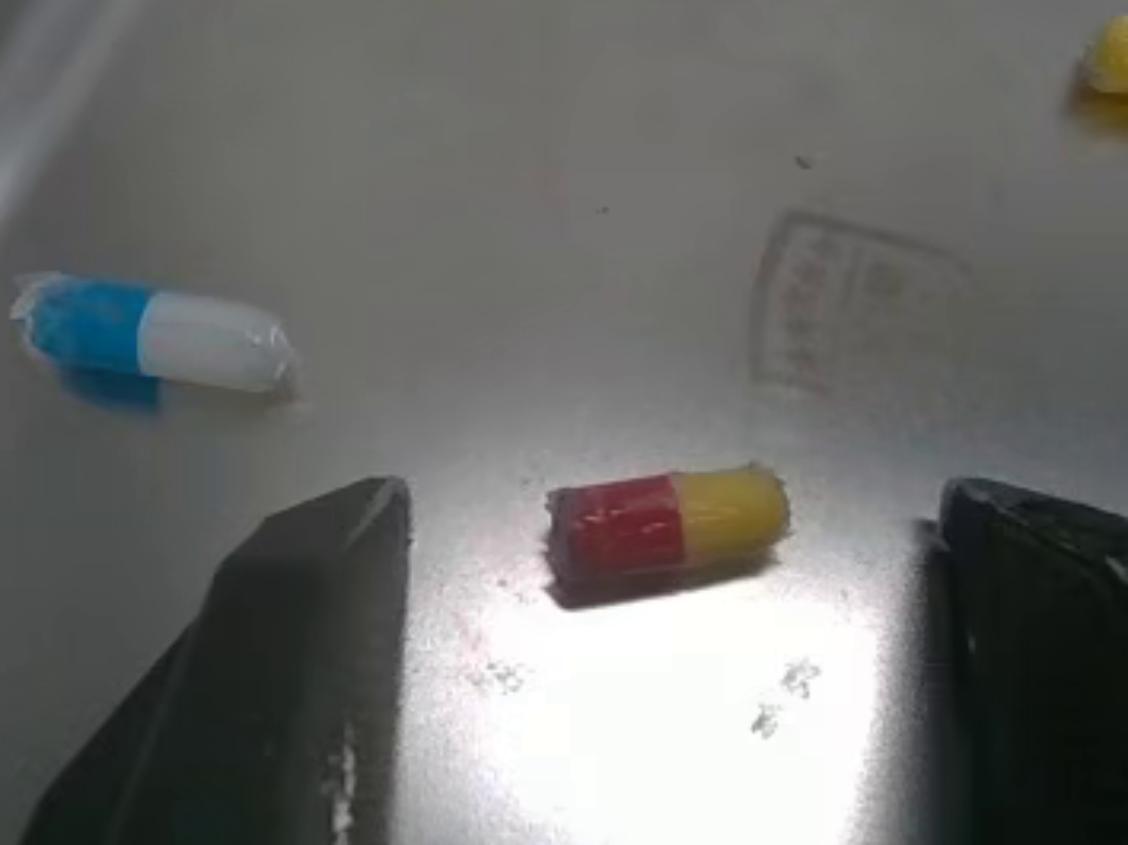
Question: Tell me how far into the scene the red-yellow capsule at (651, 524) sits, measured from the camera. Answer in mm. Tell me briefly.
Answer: Close to 100 millimeters.

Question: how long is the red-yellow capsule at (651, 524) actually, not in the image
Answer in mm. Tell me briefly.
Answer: That's around 19 millimeters.

